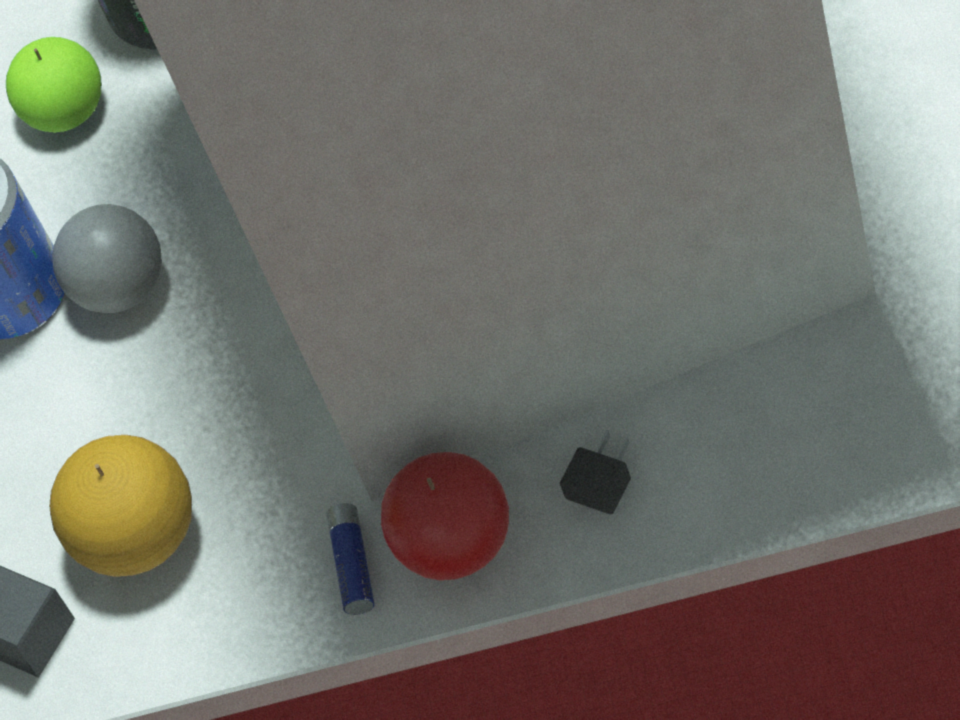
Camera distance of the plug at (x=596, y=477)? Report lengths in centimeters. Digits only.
194
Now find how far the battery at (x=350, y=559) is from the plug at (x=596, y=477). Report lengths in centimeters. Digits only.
15
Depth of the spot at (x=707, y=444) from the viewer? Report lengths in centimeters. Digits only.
197
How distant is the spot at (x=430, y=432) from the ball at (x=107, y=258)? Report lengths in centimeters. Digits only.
24
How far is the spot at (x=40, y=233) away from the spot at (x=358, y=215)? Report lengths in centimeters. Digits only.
36
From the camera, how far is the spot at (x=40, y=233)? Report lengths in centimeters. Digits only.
206
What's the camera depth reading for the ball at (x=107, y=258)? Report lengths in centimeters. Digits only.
204
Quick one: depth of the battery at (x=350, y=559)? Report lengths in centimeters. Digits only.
195
